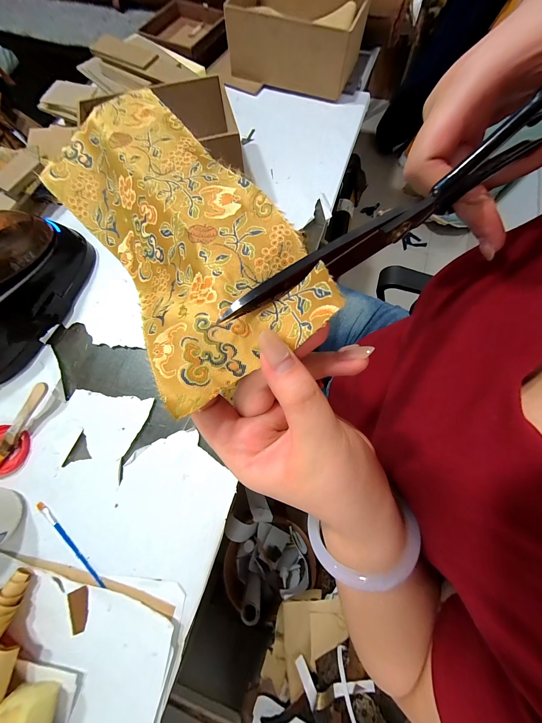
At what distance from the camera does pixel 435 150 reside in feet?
0.488

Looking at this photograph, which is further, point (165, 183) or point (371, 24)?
point (371, 24)

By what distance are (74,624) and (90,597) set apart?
3.1 centimetres

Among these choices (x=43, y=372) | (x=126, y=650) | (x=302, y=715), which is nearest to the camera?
(x=126, y=650)

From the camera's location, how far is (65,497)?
1.111 ft

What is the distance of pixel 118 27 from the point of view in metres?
0.684

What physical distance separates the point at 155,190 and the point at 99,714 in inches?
20.38

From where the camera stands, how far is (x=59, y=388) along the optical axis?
14.88 inches

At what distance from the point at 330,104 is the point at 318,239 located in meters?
0.374

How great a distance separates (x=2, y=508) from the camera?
0.310 m

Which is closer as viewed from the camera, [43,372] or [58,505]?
[58,505]

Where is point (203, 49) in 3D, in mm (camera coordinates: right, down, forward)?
(-157, -729, 566)

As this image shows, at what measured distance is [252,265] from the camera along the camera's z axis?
12.4 cm

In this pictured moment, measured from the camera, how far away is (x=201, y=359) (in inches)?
4.81

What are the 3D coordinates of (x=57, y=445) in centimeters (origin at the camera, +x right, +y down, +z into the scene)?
(-31.7, 12.5, 36.0)

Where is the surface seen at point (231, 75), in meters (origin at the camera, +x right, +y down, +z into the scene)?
(-0.095, -0.680, 0.577)

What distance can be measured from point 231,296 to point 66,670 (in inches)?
18.51

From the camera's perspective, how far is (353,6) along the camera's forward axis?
0.519m

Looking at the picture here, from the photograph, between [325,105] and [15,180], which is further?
[325,105]

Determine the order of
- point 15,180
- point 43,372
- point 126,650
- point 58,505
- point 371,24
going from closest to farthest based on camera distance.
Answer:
point 126,650
point 58,505
point 43,372
point 15,180
point 371,24

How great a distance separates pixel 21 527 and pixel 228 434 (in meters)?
0.414

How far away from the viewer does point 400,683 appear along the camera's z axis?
0.202m

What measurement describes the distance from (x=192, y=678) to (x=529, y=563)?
79.6cm
